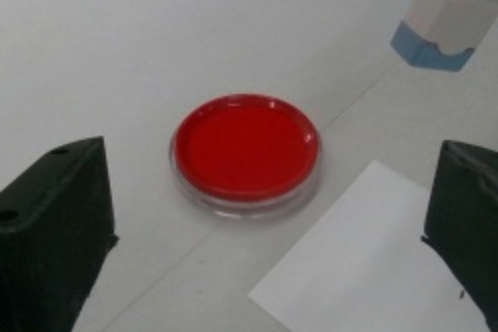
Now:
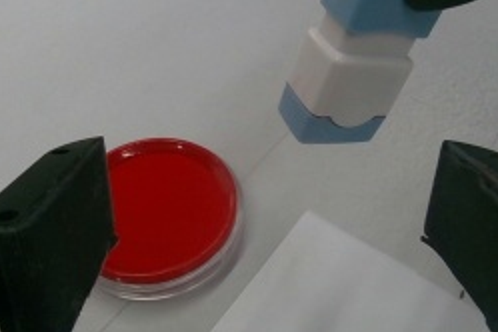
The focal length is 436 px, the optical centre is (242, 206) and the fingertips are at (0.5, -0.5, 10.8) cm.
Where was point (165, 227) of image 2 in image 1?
[255, 161]
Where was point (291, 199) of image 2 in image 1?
[361, 149]
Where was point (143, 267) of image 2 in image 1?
[236, 188]
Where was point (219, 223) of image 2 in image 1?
[301, 161]
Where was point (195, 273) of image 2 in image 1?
[281, 196]
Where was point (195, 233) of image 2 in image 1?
[281, 167]
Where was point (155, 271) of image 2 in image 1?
[246, 191]
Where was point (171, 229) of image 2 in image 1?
[260, 163]
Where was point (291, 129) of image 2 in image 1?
[403, 56]
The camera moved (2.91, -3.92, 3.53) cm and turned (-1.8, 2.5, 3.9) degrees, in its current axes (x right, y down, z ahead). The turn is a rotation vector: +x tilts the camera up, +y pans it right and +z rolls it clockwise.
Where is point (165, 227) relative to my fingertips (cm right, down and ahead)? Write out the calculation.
Same point in image 1: (255, 161)
Lens distortion: small
Corrected for the turn = (255, 161) rotated by (1.8, -2.5, -3.9) degrees = (232, 147)
Parallax in y = 147 - 227 = -80 px
Pixels from centre = 147 - 206 = -59 px
Depth = (focal length * move down - pixels from centre * move ahead) / parallax = (436 * (-3.92) - (-59) * 3.53) / (-80) = (-1709.12 - (-208.27)) / (-80) = -1500.85 / (-80) = 18.8 cm
Right of the camera = (x - centre x) * depth / focal length = (165 - 242) * 18.8 / 436 = -3.3 cm
Down from the camera = (y - centre y) * depth / focal length = (227 - 206) * 18.8 / 436 = 0.9 cm
From the fingertips = (right, down, depth) - fingertips = (-3.3, 0.9, 18.8) - (0.5, -0.5, 10.8) = (-3.8, 1.4, 8.0) cm
If I closed now, would that point be between the fingertips? no
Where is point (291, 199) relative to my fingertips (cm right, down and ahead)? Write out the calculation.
Same point in image 1: (361, 149)
Lens distortion: small
Corrected for the turn = (361, 149) rotated by (1.8, -2.5, -3.9) degrees = (337, 128)
Parallax in y = 128 - 199 = -71 px
Pixels from centre = 128 - 206 = -78 px
Depth = (focal length * move down - pixels from centre * move ahead) / parallax = (436 * (-3.92) - (-78) * 3.53) / (-71) = (-1709.12 - (-275.34)) / (-71) = -1433.78 / (-71) = 20.2 cm
Right of the camera = (x - centre x) * depth / focal length = (291 - 242) * 20.2 / 436 = 2.3 cm
Down from the camera = (y - centre y) * depth / focal length = (199 - 206) * 20.2 / 436 = -0.3 cm
From the fingertips = (right, down, depth) - fingertips = (2.3, -0.3, 20.2) - (0.5, -0.5, 10.8) = (1.8, 0.2, 9.4) cm
If I closed now, would that point be between the fingertips? no
